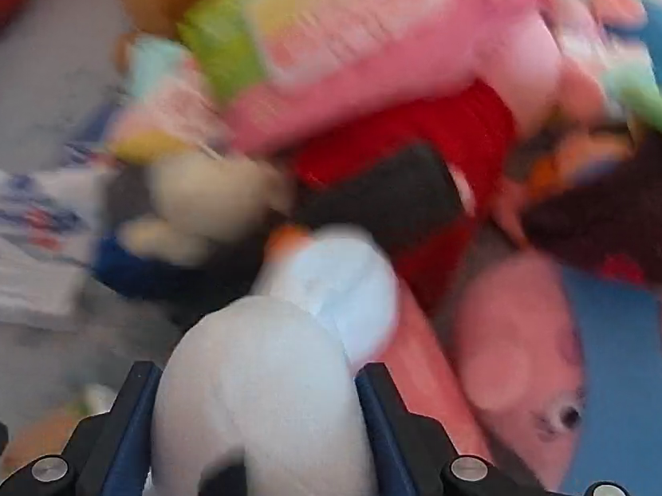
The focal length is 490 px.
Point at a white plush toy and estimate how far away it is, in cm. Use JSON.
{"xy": [258, 383], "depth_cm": 9.7}
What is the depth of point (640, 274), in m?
0.13
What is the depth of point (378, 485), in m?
0.09
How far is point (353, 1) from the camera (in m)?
0.19
